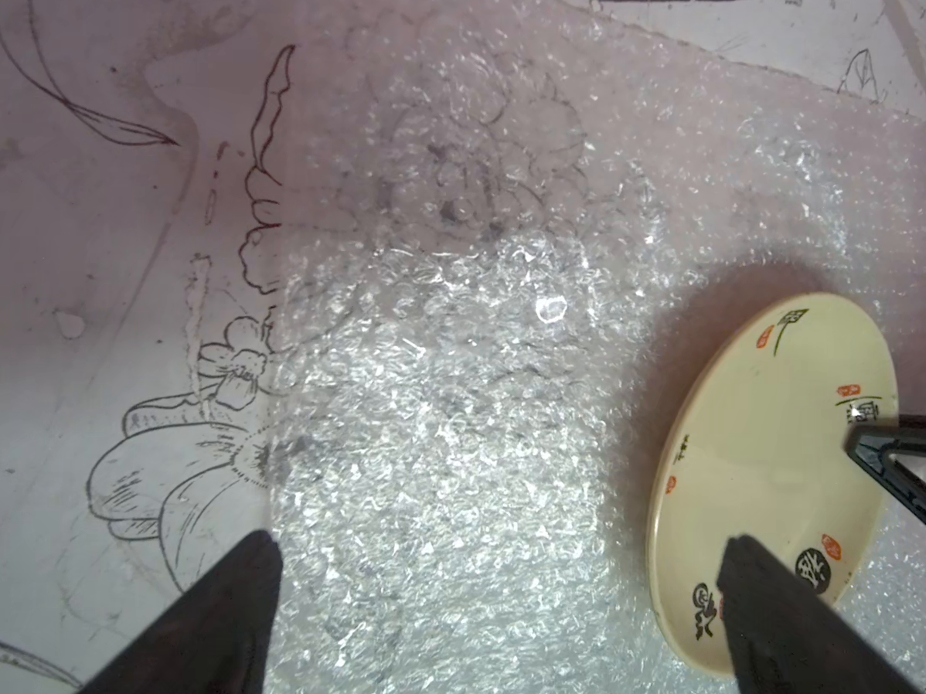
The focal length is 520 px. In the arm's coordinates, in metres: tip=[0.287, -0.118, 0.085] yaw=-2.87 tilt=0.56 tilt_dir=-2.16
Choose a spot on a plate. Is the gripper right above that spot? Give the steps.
Plate: at (767, 457)
Where the gripper would land: (407, 415)
Offset right in the image ≈ 0.160 m
Offset up in the image ≈ -0.045 m
Image right, in the arm's axes = (cos(yaw), sin(yaw)) = (cos(-2.87), sin(-2.87)) = (-0.963, -0.268)
Image up, in the arm's axes = (-sin(yaw), cos(yaw)) = (0.268, -0.963)
Move = offset right × image right + offset up × image up = 0.160 × (-0.963, -0.268) + (-0.045) × (0.268, -0.963) = (-0.166, 0.000) m
New position = tip + move = (0.287, -0.118) + (-0.166, 0.000) = (0.121, -0.118) m
Distance to move = √((-0.166)² + 0.000²) = 0.166 m
Lined up (within 0.02 m)? 0.166 ≥ 0.02, so no
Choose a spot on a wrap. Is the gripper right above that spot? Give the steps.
Wrap: at (471, 377)
Where the gripper would land: (407, 415)
Offset right in the image ≈ 0.021 m
Offset up in the image ≈ 0.009 m
Image right, in the arm's axes = (cos(yaw), sin(yaw)) = (cos(-2.87), sin(-2.87)) = (-0.963, -0.268)
Image up, in the arm's axes = (-sin(yaw), cos(yaw)) = (0.268, -0.963)
Move = offset right × image right + offset up × image up = 0.021 × (-0.963, -0.268) + 0.009 × (0.268, -0.963) = (-0.018, -0.014) m
New position = tip + move = (0.287, -0.118) + (-0.018, -0.014) = (0.269, -0.132) m
Distance to move = √((-0.018)² + (-0.014)²) = 0.023 m
Lined up (within 0.02 m)? 0.023 ≥ 0.02, so no
